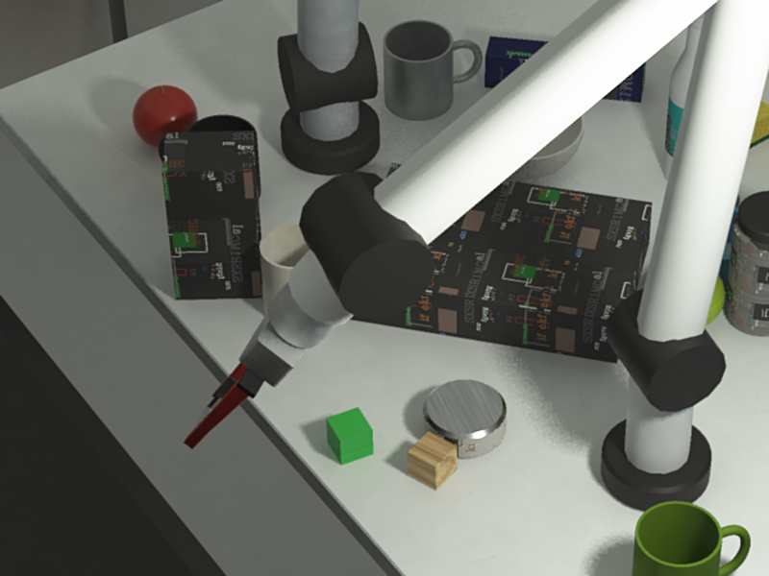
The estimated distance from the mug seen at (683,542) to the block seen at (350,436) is 0.36 m.
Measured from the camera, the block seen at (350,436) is 2.44 m away.
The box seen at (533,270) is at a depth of 2.57 m.
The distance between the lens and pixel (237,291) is 2.63 m.
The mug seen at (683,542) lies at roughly 2.32 m from the camera.
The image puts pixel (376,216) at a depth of 1.93 m.
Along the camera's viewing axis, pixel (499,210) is 2.64 m out.
